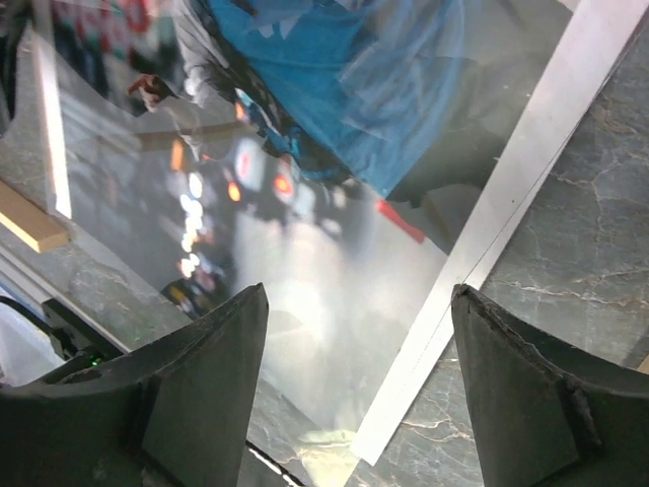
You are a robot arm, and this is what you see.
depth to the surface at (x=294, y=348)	24.8 cm
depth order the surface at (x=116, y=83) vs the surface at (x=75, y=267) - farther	The surface at (x=75, y=267)
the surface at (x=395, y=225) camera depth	17.7 cm
